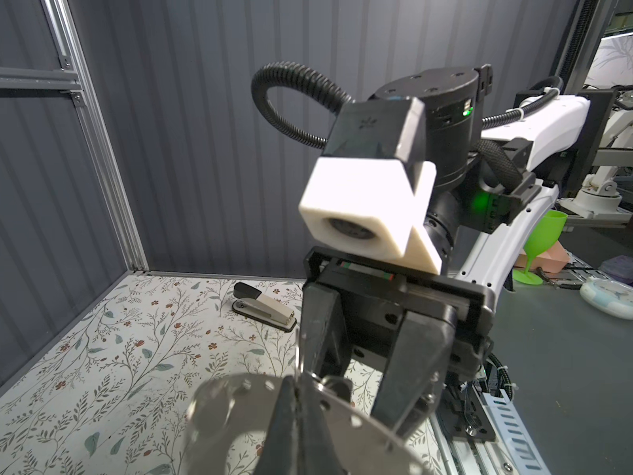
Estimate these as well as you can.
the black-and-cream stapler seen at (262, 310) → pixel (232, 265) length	25 centimetres
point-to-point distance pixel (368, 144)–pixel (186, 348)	55 centimetres
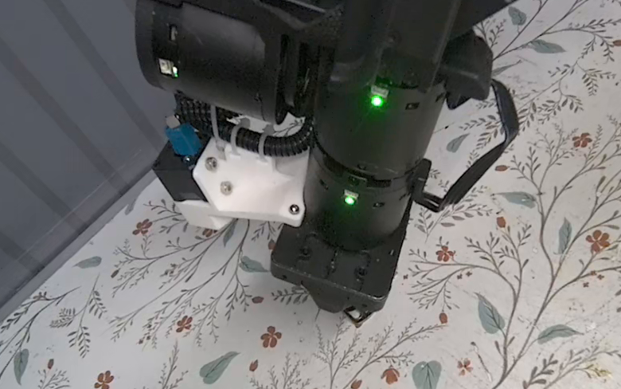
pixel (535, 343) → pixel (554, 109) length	20 centimetres
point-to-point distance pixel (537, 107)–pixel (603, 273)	16 centimetres
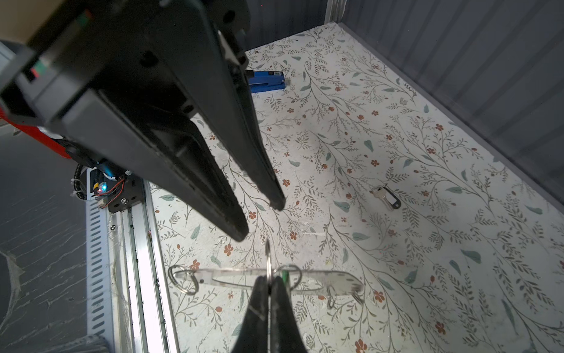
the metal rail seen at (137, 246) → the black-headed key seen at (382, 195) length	49 centimetres
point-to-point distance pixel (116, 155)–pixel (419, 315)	44 centimetres
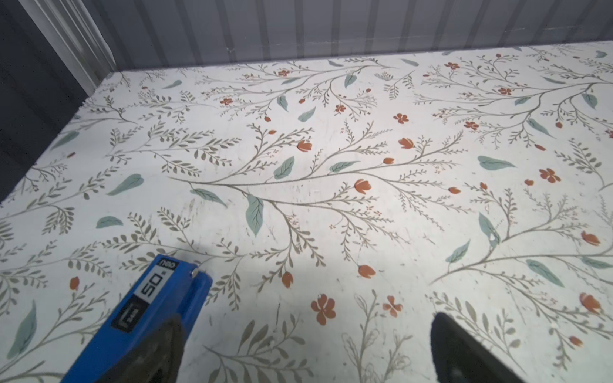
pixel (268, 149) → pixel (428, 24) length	34 centimetres
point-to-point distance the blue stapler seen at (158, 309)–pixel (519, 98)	41 centimetres
